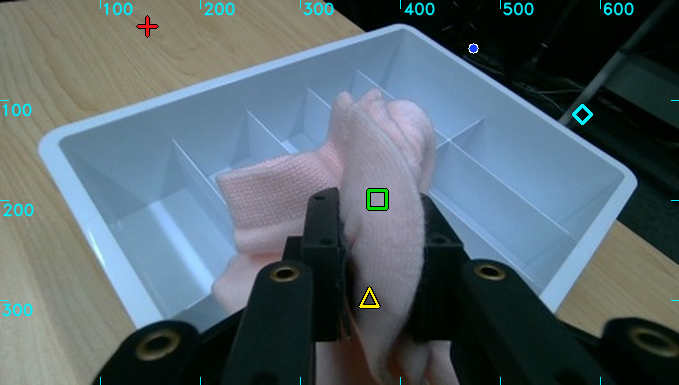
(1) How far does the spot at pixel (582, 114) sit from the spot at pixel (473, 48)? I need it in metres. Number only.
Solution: 0.598
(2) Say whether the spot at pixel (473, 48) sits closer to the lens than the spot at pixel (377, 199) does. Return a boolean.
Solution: False
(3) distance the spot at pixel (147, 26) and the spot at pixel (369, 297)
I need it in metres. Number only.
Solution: 0.451
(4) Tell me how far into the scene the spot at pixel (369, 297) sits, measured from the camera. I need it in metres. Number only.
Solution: 0.079
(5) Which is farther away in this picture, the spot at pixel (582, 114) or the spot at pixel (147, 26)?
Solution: spot at pixel (582, 114)
